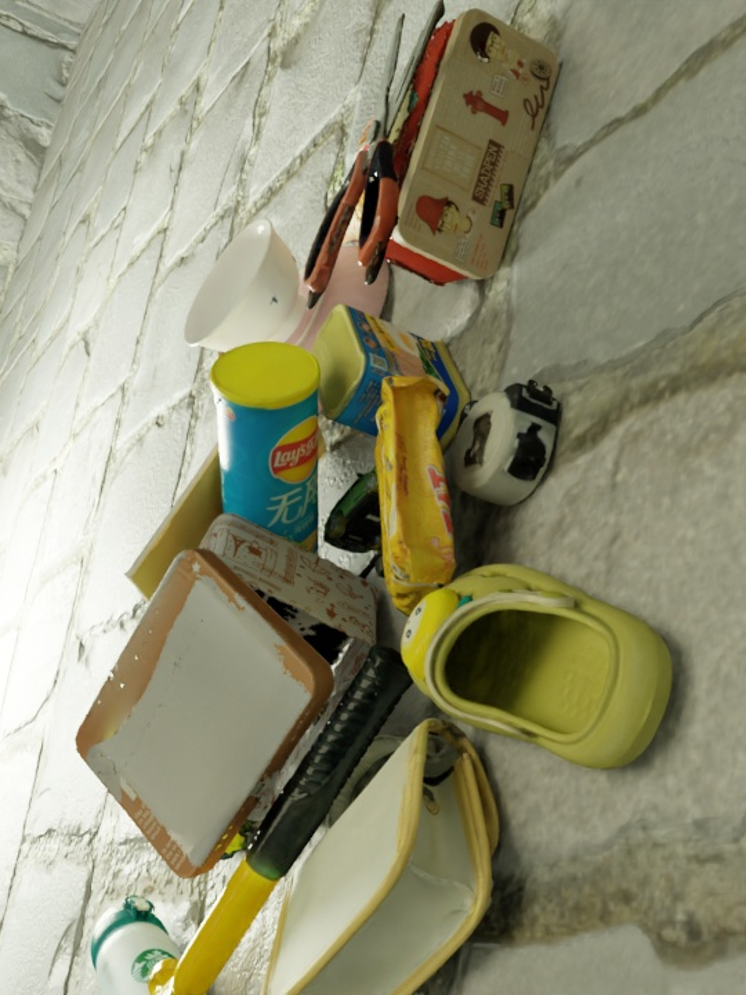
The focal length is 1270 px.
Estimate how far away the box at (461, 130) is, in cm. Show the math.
Edges: (501, 21), (424, 279)
Physical size ≈ 18.7 cm
Apparent size = √((501 - 424)² + (279 - 21)²) = 269 px
Depth = focal length · physical size / apparent size = 1270 · 18.7 / 269 = 88.3 cm
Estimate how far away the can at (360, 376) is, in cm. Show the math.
Edges: (311, 349), (465, 409)
Physical size ≈ 11.3 cm
Apparent size = √((465 - 311)² + (409 - 349)²) = 165 px
Depth = focal length · physical size / apparent size = 1270 · 11.3 / 165 = 87.0 cm
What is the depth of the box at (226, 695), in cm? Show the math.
Edges: (343, 569), (159, 856)
Physical size ≈ 21.9 cm
Apparent size = √((343 - 159)² + (856 - 569)²) = 341 px
Depth = focal length · physical size / apparent size = 1270 · 21.9 / 341 = 81.6 cm
